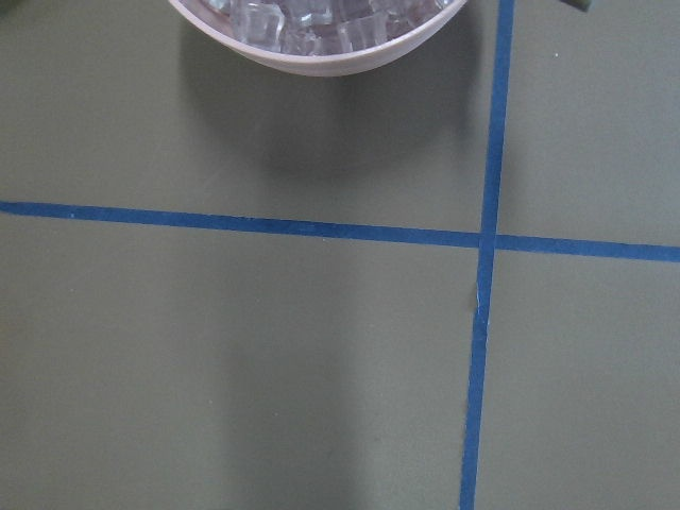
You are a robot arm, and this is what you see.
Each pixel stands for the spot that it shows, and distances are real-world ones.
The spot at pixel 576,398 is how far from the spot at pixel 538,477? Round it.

about 2 in

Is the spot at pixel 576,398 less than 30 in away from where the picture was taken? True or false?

true

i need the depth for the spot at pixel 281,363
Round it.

about 13 in

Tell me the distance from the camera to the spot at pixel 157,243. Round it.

about 14 in

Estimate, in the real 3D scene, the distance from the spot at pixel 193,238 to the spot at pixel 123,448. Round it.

about 6 in

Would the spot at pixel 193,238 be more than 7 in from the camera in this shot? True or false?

true

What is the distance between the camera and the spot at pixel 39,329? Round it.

about 14 in

